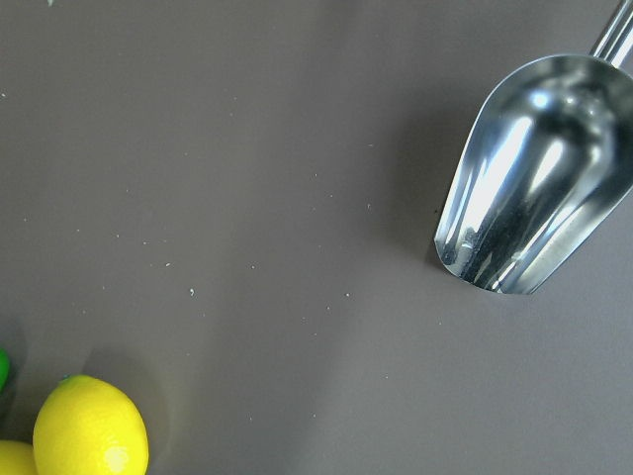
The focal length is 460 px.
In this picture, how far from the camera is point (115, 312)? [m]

Roughly 0.343m.

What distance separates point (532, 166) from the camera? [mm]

285mm from the camera.

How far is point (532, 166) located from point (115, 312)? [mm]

Somewhere around 308mm.

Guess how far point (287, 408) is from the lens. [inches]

Around 12.7in.

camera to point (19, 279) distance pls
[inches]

I'd estimate 14.0in.

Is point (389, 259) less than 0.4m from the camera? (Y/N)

Y

